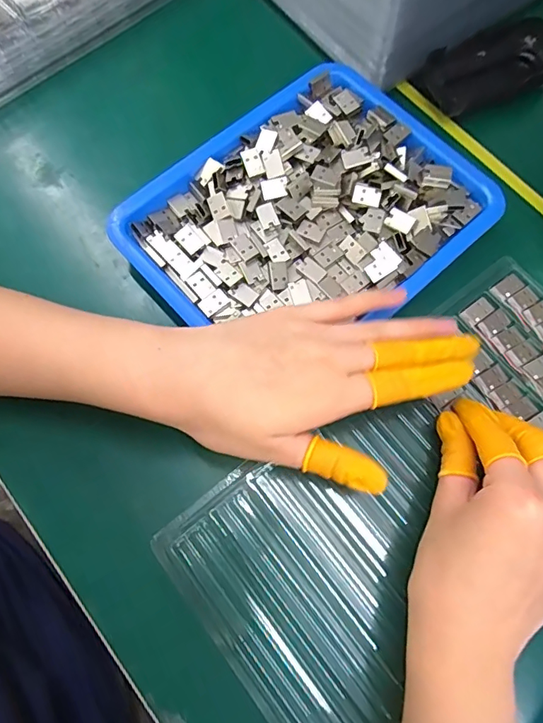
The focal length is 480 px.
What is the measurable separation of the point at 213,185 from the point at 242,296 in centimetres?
8.1

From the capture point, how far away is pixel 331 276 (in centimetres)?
31.6

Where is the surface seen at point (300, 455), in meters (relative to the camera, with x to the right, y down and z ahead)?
(0.015, 0.048, 0.244)

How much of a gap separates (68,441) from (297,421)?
0.15m

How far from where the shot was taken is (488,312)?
31.2 cm

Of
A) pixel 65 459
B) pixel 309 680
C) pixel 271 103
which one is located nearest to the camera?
pixel 309 680

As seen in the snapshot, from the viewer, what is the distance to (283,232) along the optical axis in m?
0.32

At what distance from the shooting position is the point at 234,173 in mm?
324

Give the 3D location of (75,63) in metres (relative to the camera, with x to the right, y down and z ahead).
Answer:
(-0.157, -0.239, 0.386)

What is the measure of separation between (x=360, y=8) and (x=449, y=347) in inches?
9.78

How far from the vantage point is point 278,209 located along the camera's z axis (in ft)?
1.05

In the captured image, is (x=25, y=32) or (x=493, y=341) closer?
(x=493, y=341)

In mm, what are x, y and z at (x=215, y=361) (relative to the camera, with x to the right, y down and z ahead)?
(-28, 0, 242)

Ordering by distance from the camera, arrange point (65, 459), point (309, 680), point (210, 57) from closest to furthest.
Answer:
point (309, 680), point (65, 459), point (210, 57)

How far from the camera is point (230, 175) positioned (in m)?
0.32

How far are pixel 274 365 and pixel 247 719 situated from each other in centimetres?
18.7

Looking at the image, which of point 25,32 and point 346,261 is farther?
point 25,32

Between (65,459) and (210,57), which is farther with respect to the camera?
(210,57)

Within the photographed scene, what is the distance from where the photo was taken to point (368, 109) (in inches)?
13.33

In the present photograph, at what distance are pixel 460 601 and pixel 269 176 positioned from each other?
268 mm

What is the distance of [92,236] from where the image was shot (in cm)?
33.3

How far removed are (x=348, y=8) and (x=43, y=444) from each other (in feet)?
1.17

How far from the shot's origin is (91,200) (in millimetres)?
346
